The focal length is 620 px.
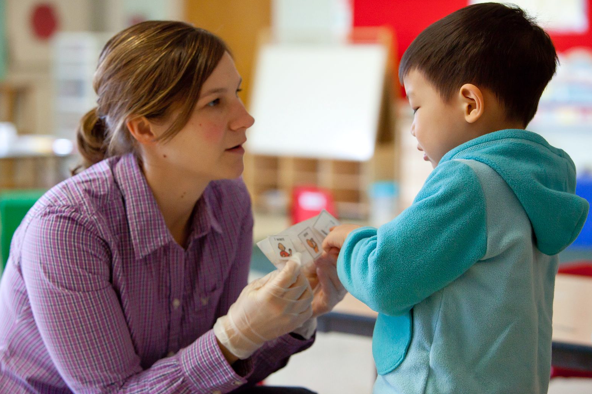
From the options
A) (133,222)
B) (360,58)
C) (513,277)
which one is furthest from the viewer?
(360,58)

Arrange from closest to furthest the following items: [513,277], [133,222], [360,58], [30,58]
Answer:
[513,277]
[133,222]
[360,58]
[30,58]

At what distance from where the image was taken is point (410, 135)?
6133 mm

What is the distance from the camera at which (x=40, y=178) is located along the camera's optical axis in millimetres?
7200

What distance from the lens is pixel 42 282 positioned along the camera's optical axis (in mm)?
1231

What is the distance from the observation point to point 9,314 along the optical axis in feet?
4.43

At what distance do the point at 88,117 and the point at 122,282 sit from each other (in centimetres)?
44

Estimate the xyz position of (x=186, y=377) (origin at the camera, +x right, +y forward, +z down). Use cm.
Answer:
(-22, 123, 36)

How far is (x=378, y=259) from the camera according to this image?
951 millimetres

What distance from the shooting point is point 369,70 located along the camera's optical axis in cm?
612

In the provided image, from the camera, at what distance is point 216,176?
4.52 ft

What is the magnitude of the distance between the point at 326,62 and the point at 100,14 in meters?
3.32

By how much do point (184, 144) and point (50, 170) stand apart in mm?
6457

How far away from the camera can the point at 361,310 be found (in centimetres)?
163

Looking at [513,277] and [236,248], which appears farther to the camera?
[236,248]

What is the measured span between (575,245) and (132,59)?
3.79 m

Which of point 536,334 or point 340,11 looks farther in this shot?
point 340,11

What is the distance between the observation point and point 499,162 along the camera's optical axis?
95 centimetres

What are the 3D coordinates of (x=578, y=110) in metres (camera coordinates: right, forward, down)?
(2.63, 5.83, -0.81)

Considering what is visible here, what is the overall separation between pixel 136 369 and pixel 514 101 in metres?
0.90

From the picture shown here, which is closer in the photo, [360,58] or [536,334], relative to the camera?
[536,334]

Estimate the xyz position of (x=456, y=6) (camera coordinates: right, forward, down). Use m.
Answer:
(1.63, 6.33, -1.93)

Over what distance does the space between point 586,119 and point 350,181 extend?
231 cm
